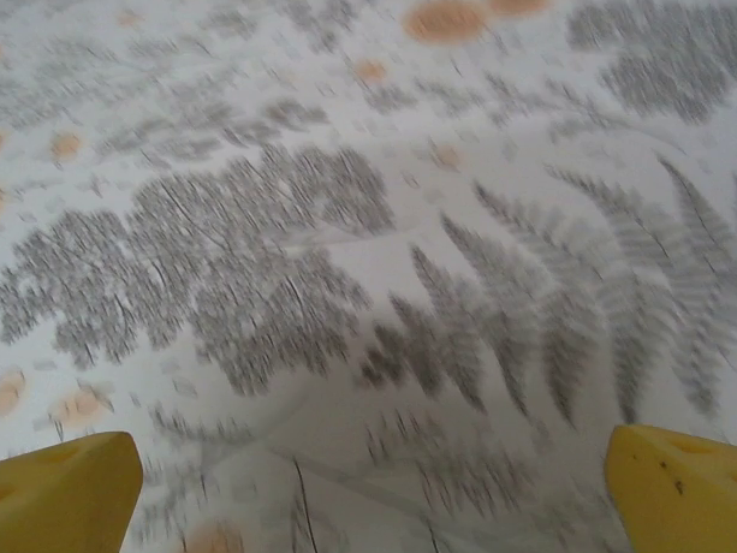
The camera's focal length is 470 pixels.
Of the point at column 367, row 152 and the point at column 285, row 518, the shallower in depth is the point at column 285, row 518.
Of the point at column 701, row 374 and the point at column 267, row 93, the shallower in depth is the point at column 701, row 374.
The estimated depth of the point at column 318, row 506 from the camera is 13.2 cm.
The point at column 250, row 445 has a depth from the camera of 14.2 cm.
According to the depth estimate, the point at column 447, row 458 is 13.5 cm from the camera.
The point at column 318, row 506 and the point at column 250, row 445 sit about 2.7 cm from each other.
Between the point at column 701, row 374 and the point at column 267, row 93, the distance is 20.6 cm.
